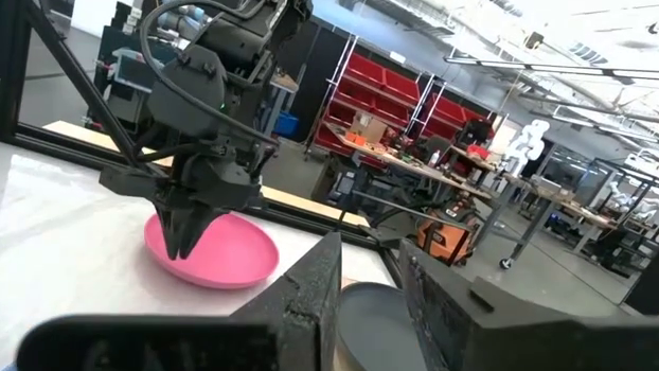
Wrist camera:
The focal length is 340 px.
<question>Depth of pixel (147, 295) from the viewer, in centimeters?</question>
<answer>38.3</answer>
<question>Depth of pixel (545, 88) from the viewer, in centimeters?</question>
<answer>469.7</answer>
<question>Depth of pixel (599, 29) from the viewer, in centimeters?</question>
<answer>371.8</answer>
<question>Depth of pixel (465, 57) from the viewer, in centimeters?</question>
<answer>472.8</answer>
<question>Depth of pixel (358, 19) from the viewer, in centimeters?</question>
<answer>449.9</answer>
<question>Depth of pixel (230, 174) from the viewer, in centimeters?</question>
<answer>35.5</answer>
